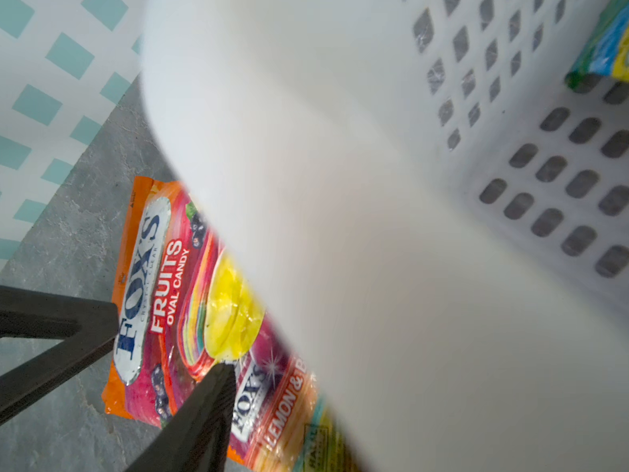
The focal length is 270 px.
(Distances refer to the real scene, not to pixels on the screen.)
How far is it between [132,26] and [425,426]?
402mm

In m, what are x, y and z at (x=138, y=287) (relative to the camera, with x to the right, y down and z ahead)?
(-0.098, 0.027, 0.145)

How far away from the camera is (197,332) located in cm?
12.3

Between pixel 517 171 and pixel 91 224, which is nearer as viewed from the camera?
pixel 517 171

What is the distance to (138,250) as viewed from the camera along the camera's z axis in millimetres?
152

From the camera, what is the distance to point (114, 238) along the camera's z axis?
0.209 m

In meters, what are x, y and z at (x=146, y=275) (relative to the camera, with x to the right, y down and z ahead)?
(-0.093, 0.020, 0.144)

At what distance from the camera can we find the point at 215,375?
0.085 m

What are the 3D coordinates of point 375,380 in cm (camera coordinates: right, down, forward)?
(1.8, 4.0, 8.1)

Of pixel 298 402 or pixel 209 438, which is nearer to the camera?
pixel 209 438

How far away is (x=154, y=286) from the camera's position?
0.459ft

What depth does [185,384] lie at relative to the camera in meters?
0.122

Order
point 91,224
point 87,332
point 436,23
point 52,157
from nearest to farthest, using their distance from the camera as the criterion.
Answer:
point 436,23 < point 87,332 < point 91,224 < point 52,157

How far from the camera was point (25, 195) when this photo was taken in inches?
12.00

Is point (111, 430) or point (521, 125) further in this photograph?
point (111, 430)

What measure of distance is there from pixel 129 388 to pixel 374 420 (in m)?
0.130

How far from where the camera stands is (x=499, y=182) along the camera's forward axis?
0.361 ft

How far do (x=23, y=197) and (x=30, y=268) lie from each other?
0.110 m

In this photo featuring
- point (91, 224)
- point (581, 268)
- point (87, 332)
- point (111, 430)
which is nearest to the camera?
point (581, 268)

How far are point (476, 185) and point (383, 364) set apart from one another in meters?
0.076

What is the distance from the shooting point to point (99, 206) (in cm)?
22.9

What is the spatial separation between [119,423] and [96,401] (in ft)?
0.096

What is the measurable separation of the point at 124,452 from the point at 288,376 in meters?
0.131
